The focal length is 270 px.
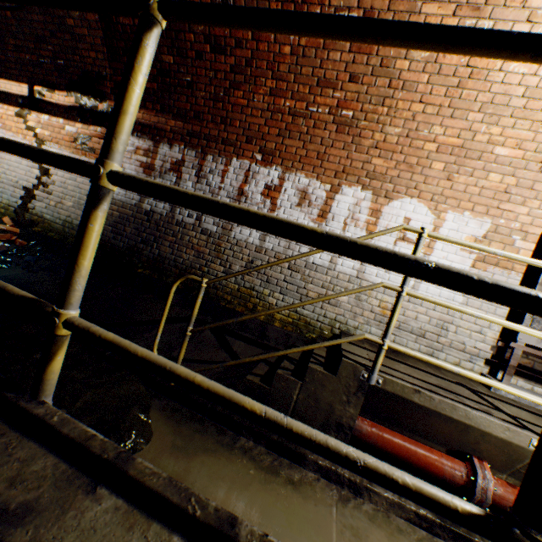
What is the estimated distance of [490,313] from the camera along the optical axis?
10.7ft

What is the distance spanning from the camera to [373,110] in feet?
11.0

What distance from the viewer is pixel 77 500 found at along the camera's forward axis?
590mm

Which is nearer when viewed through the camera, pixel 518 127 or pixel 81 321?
pixel 81 321

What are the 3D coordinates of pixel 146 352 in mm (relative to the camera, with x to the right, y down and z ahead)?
(-348, 227, 754)

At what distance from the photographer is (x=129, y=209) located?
181 inches

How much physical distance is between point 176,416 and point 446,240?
108 inches

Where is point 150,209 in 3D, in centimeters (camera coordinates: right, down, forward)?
(-200, -102, 448)

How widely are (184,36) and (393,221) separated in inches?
150

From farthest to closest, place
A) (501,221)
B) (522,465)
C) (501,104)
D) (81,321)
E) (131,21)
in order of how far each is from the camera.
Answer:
(131,21)
(501,221)
(501,104)
(522,465)
(81,321)

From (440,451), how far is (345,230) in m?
2.55

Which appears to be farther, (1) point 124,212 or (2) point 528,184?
(1) point 124,212

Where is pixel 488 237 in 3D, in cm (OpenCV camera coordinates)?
(262, -40, 327)

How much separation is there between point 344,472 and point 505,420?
133 cm

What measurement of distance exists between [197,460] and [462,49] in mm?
2595

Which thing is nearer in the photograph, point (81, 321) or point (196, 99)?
point (81, 321)

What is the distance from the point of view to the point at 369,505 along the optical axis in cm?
216

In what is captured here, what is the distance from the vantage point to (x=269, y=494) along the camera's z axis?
1.95m

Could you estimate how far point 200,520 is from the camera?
2.08 ft

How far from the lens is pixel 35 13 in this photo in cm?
439

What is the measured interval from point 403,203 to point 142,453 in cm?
376

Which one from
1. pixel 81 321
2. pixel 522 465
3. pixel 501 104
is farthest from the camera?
pixel 501 104

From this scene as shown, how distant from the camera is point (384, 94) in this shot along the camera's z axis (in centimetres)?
325
